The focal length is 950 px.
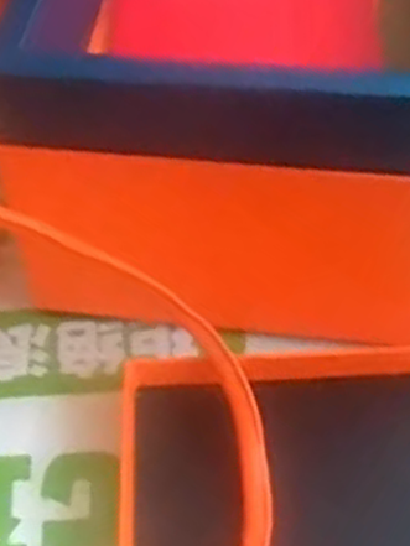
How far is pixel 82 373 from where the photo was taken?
501 millimetres

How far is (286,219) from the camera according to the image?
45.8 centimetres

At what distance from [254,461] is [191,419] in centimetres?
4.5

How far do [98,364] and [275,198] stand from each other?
0.134 m

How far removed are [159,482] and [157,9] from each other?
0.857 ft

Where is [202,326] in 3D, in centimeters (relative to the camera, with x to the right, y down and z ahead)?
(-0.1, 2.6, 45.5)

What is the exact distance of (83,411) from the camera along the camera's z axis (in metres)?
0.483

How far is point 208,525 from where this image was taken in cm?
42.7

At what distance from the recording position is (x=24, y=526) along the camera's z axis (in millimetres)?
445

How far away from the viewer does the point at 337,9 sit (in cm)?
52.9

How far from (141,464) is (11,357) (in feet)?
0.345

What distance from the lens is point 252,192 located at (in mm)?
448

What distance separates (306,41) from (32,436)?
0.839 ft

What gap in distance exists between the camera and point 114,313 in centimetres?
51.4

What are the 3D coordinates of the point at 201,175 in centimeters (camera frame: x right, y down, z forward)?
(-0.2, -4.5, 44.2)

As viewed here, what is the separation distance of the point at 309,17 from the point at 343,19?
0.019 metres

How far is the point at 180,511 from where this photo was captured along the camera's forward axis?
43.2 cm

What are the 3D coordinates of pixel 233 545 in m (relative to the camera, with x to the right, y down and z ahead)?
(0.012, 0.121, 0.420)
